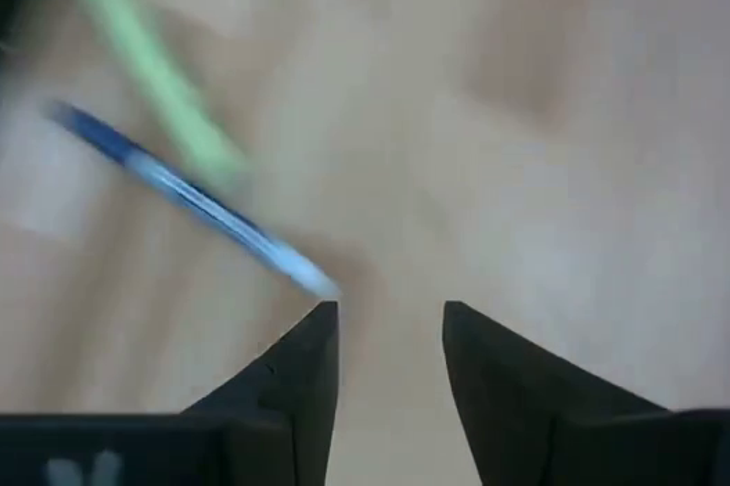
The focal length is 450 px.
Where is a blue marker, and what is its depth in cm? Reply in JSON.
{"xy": [94, 132], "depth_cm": 18.6}
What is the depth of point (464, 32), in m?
0.184
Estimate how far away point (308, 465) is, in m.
0.067
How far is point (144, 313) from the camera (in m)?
0.184
